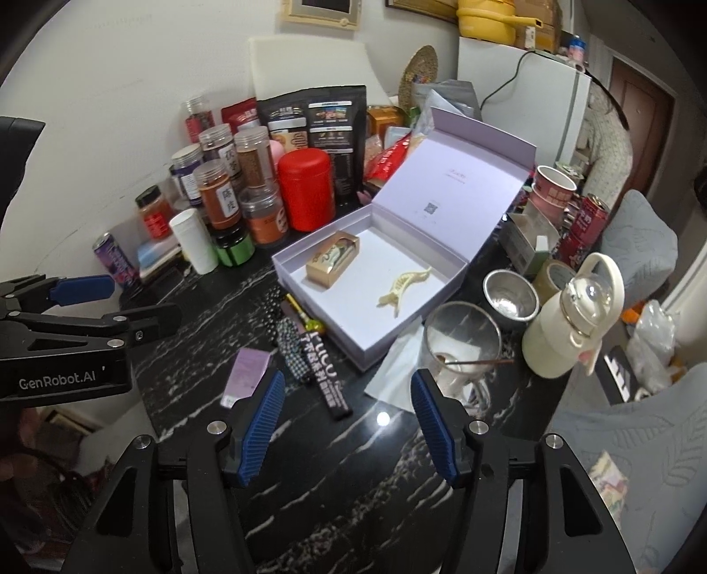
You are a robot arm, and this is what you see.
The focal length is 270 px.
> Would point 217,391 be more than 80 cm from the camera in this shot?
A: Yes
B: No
B
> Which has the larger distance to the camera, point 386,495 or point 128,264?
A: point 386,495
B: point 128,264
B
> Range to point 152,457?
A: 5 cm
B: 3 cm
A
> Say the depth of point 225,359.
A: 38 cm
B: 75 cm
A
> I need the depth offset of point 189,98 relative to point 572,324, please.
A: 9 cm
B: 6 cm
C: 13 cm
C
